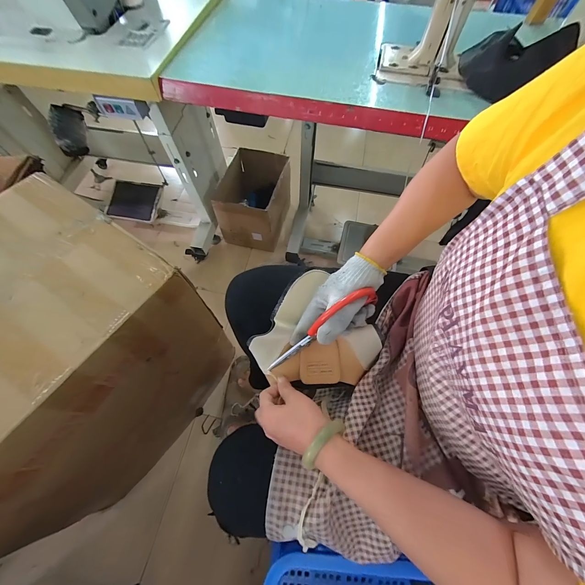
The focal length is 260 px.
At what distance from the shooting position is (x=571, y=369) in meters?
0.150

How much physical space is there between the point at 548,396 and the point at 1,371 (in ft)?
2.223

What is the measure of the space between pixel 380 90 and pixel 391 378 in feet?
1.912

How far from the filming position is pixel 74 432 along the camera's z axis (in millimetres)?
482

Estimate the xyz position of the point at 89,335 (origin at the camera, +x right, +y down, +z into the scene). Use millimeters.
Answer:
(-357, 76, 450)

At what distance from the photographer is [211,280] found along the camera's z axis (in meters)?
1.192

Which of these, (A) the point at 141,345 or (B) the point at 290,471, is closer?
(B) the point at 290,471

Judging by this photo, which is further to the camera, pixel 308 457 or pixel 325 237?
pixel 325 237

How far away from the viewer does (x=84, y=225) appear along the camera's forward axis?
556mm

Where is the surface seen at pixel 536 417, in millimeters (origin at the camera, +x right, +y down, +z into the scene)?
(152, 78, 160)

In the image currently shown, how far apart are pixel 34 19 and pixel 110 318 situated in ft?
2.589

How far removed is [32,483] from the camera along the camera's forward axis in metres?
0.456

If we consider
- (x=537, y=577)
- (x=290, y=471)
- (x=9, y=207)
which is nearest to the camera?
(x=537, y=577)

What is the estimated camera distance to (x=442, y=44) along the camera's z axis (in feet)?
1.737

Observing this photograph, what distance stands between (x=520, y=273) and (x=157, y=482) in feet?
3.730

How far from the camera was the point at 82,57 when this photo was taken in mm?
585

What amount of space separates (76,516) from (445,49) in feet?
4.580

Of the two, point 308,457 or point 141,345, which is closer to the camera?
point 308,457

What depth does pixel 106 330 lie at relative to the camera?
1.497 ft

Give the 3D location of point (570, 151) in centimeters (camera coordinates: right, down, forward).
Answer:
(17.8, -9.0, 16.4)

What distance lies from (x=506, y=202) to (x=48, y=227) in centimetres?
77.3

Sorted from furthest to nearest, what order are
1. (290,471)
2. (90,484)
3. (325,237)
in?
1. (325,237)
2. (90,484)
3. (290,471)

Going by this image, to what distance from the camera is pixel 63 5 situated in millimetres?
582
